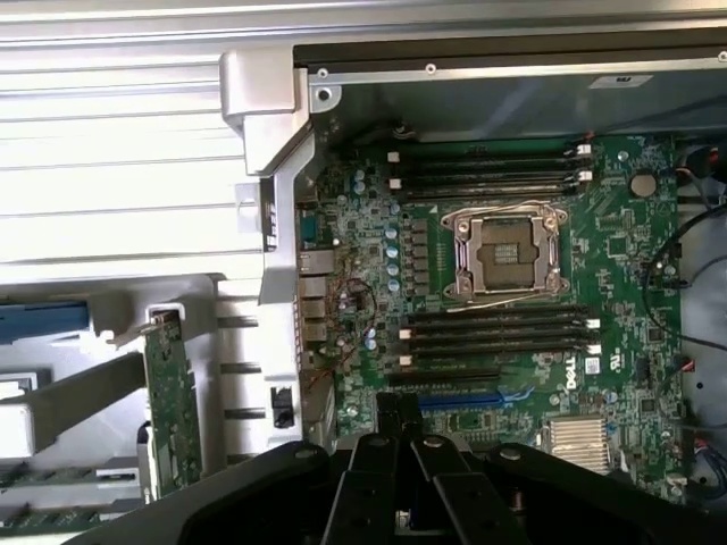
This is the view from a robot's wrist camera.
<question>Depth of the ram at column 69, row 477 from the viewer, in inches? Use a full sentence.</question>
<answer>Seen from the camera, the ram at column 69, row 477 lies at a depth of 14.3 in.</answer>
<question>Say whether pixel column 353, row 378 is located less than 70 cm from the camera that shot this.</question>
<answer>yes</answer>
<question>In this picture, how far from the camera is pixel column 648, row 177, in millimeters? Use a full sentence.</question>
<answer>Relative to the camera, pixel column 648, row 177 sits at a depth of 352 mm.</answer>
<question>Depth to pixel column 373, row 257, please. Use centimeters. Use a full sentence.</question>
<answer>The estimated depth of pixel column 373, row 257 from the camera is 35.8 cm.</answer>
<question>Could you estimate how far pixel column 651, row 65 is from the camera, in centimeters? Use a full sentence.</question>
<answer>Pixel column 651, row 65 lies at roughly 20.5 cm from the camera.</answer>
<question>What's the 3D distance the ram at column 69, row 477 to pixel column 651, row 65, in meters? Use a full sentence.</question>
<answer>The estimated distance from pixel column 651, row 65 to the ram at column 69, row 477 is 0.484 m.</answer>
